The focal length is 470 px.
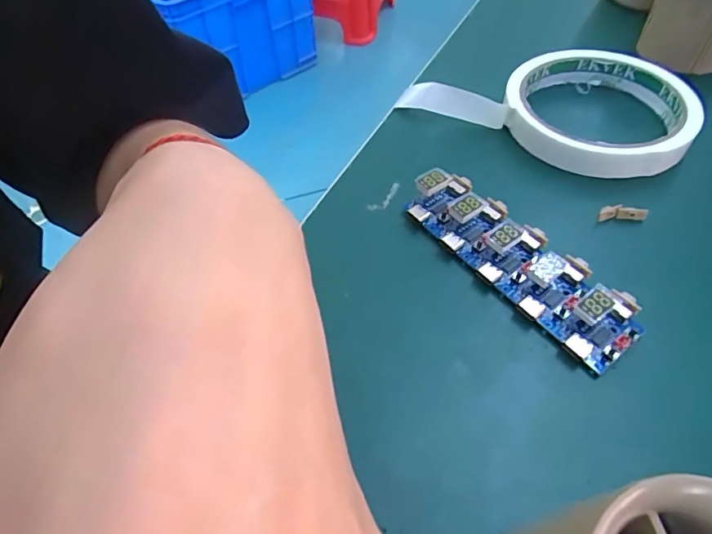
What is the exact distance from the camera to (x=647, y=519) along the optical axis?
98mm

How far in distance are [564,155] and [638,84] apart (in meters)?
0.083

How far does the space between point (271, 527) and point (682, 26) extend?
355 mm

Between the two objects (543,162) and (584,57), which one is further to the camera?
(584,57)

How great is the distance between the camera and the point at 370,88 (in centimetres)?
161.9

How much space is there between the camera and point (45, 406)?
76 mm

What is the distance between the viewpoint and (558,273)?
19.1 cm

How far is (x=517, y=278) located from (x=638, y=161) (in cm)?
9.1

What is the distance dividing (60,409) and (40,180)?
0.223 metres

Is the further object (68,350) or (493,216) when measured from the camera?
(493,216)

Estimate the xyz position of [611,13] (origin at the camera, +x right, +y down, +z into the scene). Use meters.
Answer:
(0.183, -0.182, 0.339)

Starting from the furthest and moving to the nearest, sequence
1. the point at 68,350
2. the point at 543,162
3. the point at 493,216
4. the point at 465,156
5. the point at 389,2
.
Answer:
1. the point at 389,2
2. the point at 465,156
3. the point at 543,162
4. the point at 493,216
5. the point at 68,350

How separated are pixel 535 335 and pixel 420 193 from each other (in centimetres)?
8.1

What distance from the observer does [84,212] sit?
258mm

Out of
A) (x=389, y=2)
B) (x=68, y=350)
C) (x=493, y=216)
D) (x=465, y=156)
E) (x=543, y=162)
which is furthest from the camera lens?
(x=389, y=2)

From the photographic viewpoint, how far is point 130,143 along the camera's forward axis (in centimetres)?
21.8

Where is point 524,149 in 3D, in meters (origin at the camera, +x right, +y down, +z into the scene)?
(0.087, -0.061, 0.245)

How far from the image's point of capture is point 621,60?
0.266 m

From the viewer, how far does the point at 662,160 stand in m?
0.226

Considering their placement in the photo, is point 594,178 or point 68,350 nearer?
point 68,350

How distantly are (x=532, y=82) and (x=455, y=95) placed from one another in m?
0.051

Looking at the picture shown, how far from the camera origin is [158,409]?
0.242ft

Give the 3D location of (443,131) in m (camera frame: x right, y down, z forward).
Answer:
(0.050, -0.077, 0.268)
